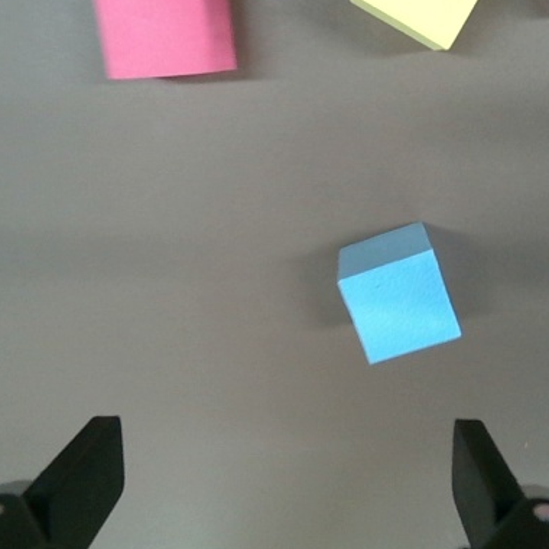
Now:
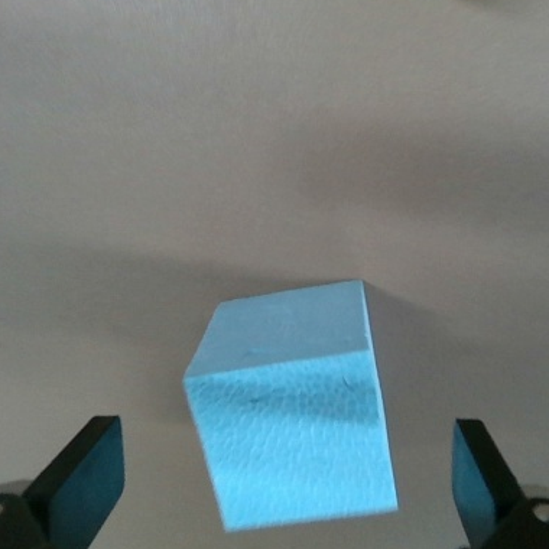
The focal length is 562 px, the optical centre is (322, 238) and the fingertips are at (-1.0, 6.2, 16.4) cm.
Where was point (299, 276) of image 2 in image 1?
[384, 227]
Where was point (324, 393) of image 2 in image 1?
[412, 276]
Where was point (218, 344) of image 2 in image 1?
[349, 265]
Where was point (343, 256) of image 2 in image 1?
[407, 210]
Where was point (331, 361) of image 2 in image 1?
[413, 259]
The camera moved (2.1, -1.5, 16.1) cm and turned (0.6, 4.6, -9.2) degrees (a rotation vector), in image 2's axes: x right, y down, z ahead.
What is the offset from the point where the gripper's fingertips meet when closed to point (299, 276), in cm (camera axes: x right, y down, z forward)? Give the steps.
Match in image 1: (384, 227)
Lens distortion: small
With the camera's turn undone = (384, 227) rotated by (-0.6, -4.6, 9.2) degrees = (339, 239)
Shift in x = 339 - 299 = 40 px
Pixels from centre = 339 - 322 = 17 px
Depth = (focal length * move right - pixels from centre * move ahead) / shift = (562 * 2.1 - 17 * 16.1) / 40 = (1180.2 - 273.7) / 40 = 906.5 / 40 = 22.7 cm
Right of the camera = (x - centre x) * depth / focal length = (299 - 322) * 22.7 / 562 = -0.9 cm
Down from the camera = (y - centre y) * depth / focal length = (276 - 238) * 22.7 / 562 = 1.5 cm
From the fingertips = (right, down, depth) - fingertips = (-0.9, 1.5, 22.7) - (-1.0, 6.2, 16.4) = (0.1, -4.7, 6.3) cm
If I closed now, would that point be between the fingertips? no
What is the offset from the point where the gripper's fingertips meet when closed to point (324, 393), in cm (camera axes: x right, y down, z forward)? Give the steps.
Match in image 1: (412, 276)
Lens distortion: small
With the camera's turn undone = (412, 276) rotated by (-0.6, -4.6, 9.2) degrees = (359, 292)
Shift in y = 292 - 393 = -101 px
Pixels from centre = 292 - 238 = 54 px
Depth = (focal length * move down - pixels from centre * move ahead) / shift = (562 * (-1.5) - 54 * 16.1) / (-101) = (-843 - 869.4) / (-101) = -1712.4 / (-101) = 17.0 cm
Right of the camera = (x - centre x) * depth / focal length = (324 - 322) * 17.0 / 562 = 0.1 cm
Down from the camera = (y - centre y) * depth / focal length = (393 - 238) * 17.0 / 562 = 4.7 cm
From the fingertips = (right, down, depth) - fingertips = (0.1, 4.7, 17.0) - (-1.0, 6.2, 16.4) = (1.1, -1.5, 0.6) cm
If I closed now, would that point be between the fingertips? maybe
